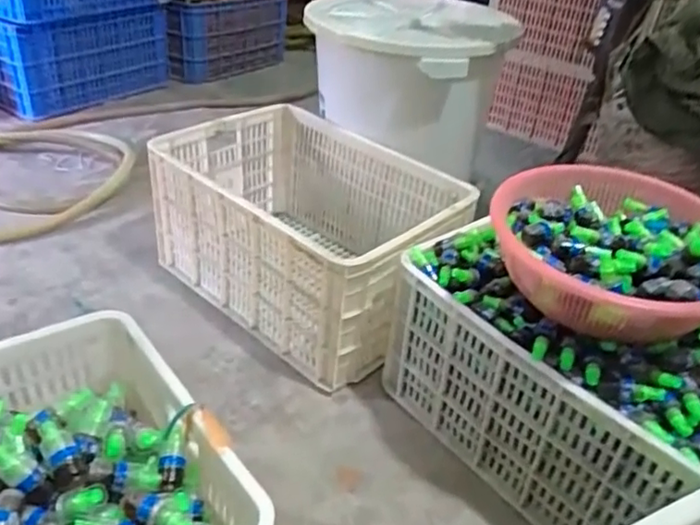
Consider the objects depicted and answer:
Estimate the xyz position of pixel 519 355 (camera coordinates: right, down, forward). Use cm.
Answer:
(24.2, 13.3, 90.8)

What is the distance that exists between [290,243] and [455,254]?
29.3 centimetres

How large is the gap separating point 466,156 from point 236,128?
61.5 cm

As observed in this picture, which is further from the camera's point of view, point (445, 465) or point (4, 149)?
point (4, 149)

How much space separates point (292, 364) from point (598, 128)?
109.9 cm

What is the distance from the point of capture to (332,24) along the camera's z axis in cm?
156.1

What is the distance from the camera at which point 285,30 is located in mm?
2770

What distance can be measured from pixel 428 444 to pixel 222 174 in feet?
2.77

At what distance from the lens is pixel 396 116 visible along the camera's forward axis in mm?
1519

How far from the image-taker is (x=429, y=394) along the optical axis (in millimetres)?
1145

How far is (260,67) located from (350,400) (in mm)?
1870

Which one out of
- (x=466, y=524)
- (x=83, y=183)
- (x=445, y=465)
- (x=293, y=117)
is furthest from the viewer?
(x=83, y=183)

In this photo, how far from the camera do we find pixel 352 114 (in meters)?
1.59

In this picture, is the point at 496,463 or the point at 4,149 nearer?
the point at 496,463

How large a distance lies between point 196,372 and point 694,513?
99.1cm

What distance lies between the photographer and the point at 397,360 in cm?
118.8

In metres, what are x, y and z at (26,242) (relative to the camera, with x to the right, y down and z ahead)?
(-0.753, -0.046, 1.474)

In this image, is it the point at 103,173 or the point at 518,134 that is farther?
the point at 518,134

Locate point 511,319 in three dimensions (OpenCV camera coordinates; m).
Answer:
(0.243, 0.085, 0.952)

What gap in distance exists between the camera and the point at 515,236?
907 mm

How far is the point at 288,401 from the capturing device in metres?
1.19

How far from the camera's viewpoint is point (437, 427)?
114.7cm

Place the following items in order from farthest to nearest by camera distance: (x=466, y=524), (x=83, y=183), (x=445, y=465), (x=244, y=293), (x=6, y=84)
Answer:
(x=6, y=84) > (x=83, y=183) > (x=244, y=293) > (x=445, y=465) > (x=466, y=524)
